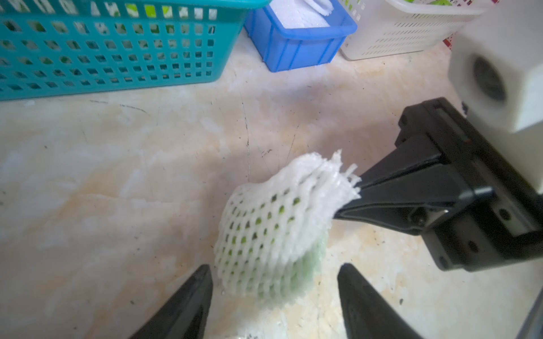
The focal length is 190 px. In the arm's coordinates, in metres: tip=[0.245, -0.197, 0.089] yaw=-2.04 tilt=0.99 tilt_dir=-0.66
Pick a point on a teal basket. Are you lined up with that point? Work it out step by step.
Teal basket: at (80, 46)
Spot straight below the gripper: (249, 276)
Error right in the picture ≈ -0.139 m
Error up in the picture ≈ 0.132 m
Picture right, in the arm's axes = (cos(yaw), sin(yaw)) = (cos(-2.04), sin(-2.04)) = (-0.452, -0.892)
Picture up, in the arm's axes = (-sin(yaw), cos(yaw)) = (0.892, -0.452)
Move = error right × picture right + error up × picture up = -0.139 × (-0.452, -0.892) + 0.132 × (0.892, -0.452) = (0.181, 0.064) m
New position = tip + move = (0.245, -0.197) + (0.181, 0.064) = (0.426, -0.133) m
Length of the move = √(0.181² + 0.064²) = 0.192 m
Lined up (within 0.02 m)? 0.192 ≥ 0.02, so no
